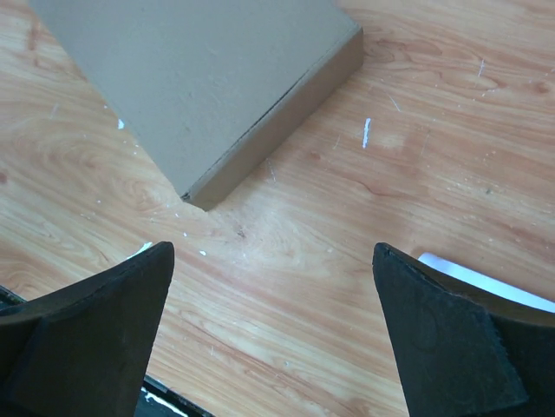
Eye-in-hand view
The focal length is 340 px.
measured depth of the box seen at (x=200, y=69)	0.266 m
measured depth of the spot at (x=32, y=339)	0.063 m
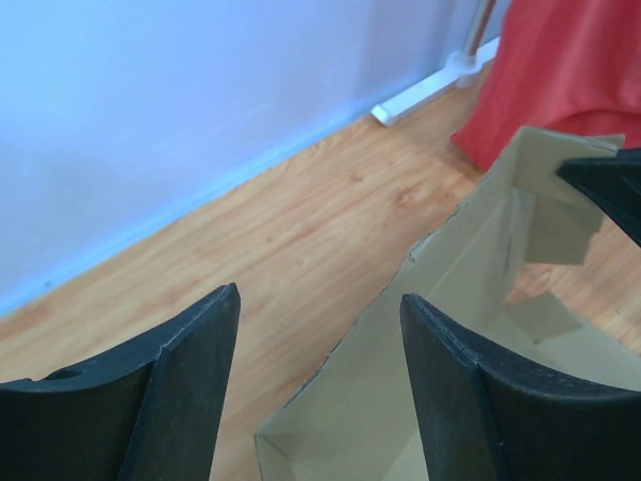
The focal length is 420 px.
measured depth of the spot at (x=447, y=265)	0.271 m
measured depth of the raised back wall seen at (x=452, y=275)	0.281 m
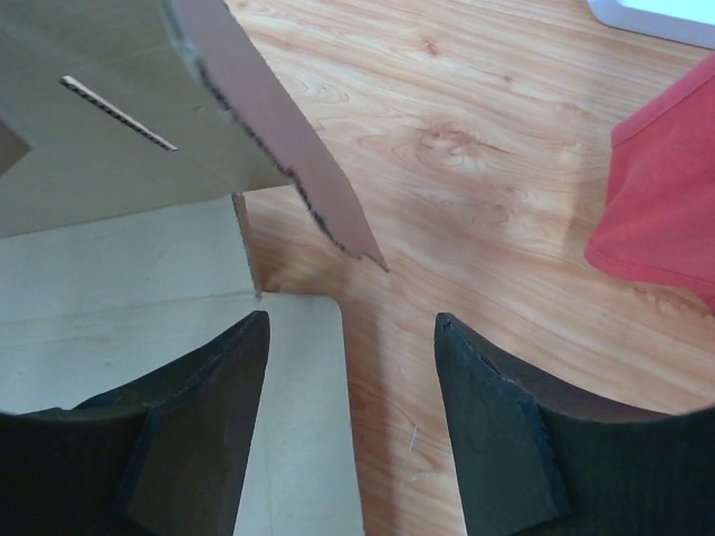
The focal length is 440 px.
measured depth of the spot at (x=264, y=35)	0.321 m
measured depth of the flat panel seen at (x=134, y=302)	0.293 m
